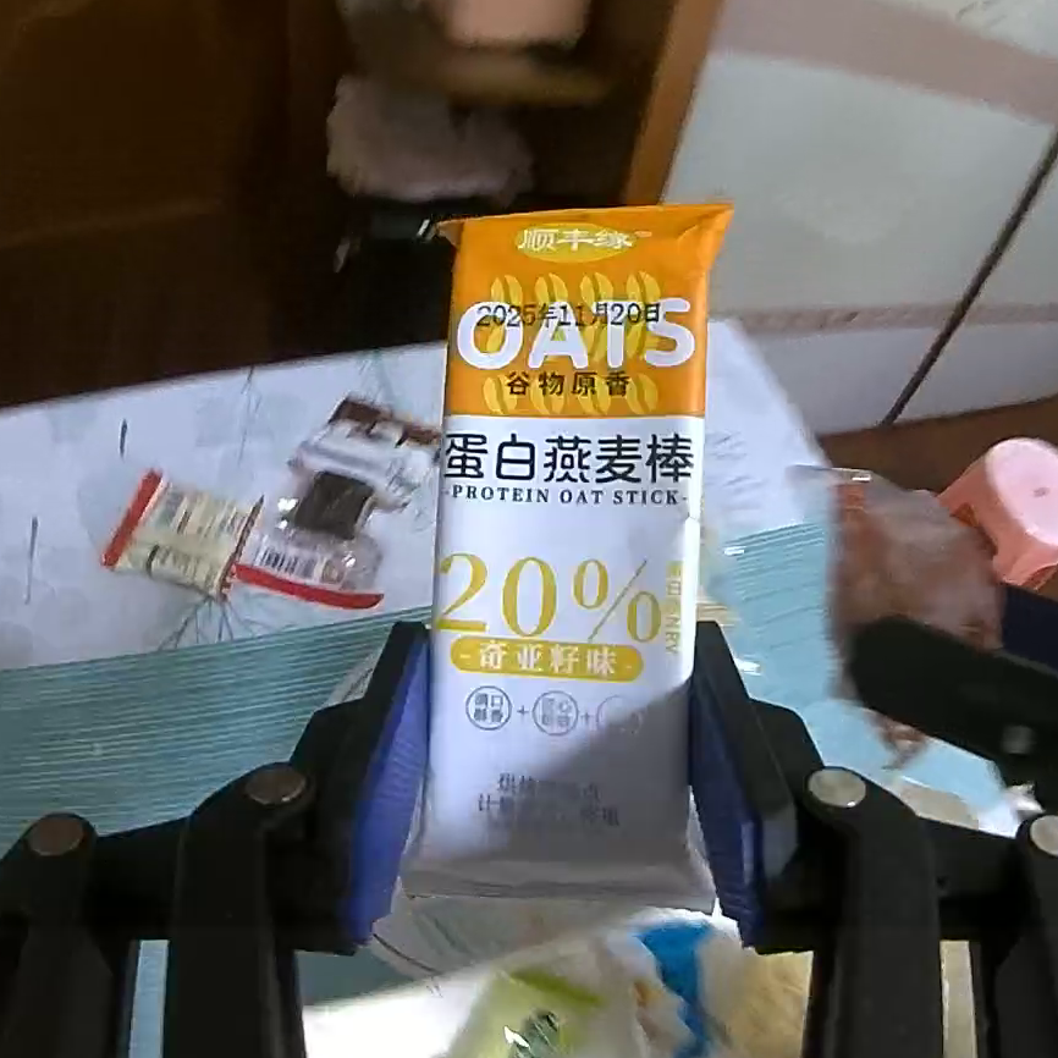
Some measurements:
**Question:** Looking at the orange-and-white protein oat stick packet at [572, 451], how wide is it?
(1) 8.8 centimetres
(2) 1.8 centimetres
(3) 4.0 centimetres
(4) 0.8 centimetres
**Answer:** (3)

